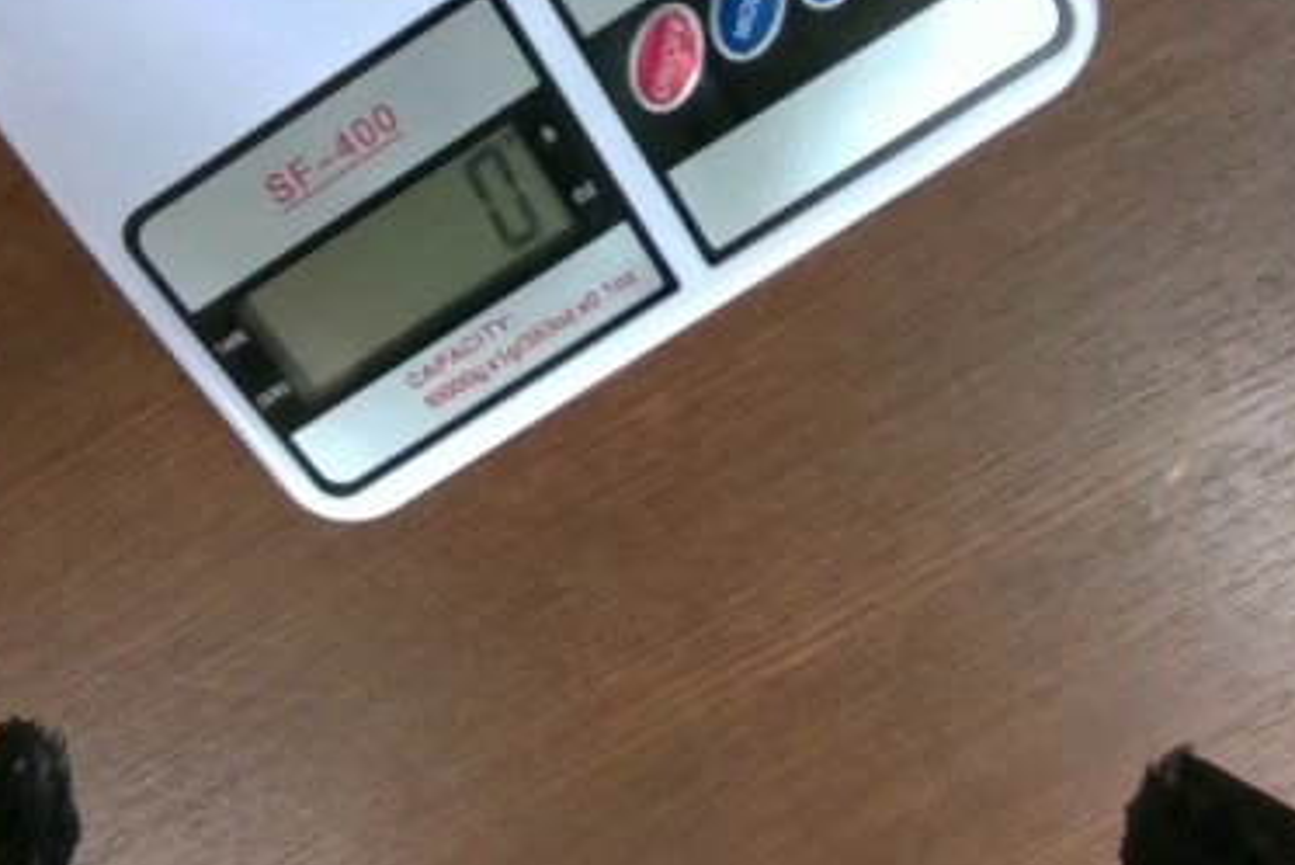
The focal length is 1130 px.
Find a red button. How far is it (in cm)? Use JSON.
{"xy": [668, 39], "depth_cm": 17.0}
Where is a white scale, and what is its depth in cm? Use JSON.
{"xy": [453, 60], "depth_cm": 16.8}
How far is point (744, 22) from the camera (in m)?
0.171
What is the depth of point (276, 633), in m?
0.210
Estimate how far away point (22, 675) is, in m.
0.210
